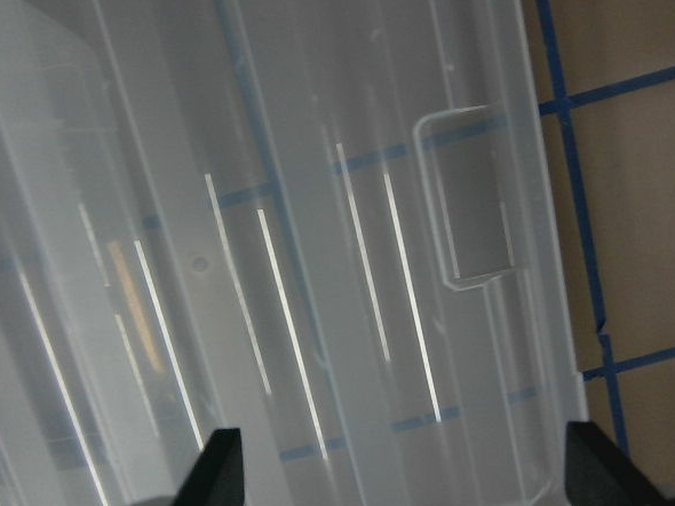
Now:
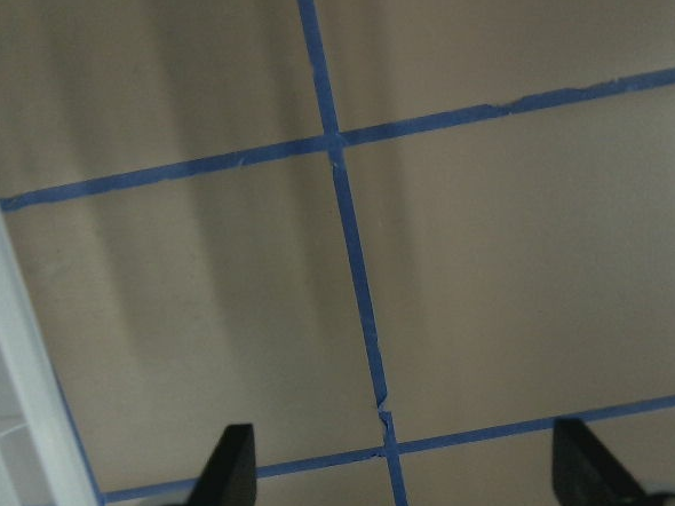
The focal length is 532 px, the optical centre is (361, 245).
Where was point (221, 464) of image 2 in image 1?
on the gripper
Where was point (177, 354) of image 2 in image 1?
[431, 297]
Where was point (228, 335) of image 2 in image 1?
[473, 277]
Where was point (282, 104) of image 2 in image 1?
[521, 78]
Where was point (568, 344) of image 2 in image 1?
out of view
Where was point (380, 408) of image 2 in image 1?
[600, 331]
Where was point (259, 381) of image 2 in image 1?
[498, 316]
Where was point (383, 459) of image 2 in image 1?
[603, 379]
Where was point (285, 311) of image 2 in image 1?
[521, 252]
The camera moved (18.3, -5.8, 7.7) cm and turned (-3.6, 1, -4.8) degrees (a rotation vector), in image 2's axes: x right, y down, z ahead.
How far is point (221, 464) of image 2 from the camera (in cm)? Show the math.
Match in image 1: it moves with the camera, so can't triangulate
Depth by eye ≈ 12.4 cm
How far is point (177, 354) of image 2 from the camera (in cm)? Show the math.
Match in image 1: (431, 297)
Lens distortion: small
With the camera's turn undone = (431, 297) rotated by (3.6, -1, 4.8) degrees = (418, 269)
Shift in x = 418 - 177 = 241 px
Pixels from centre = 418 - 361 = 57 px
Depth = (focal length * move right - pixels from centre * move ahead) / shift = (532 * 18.3 - 57 * 7.7) / 241 = (9735.6 - 438.9) / 241 = 9296.7 / 241 = 38.6 cm
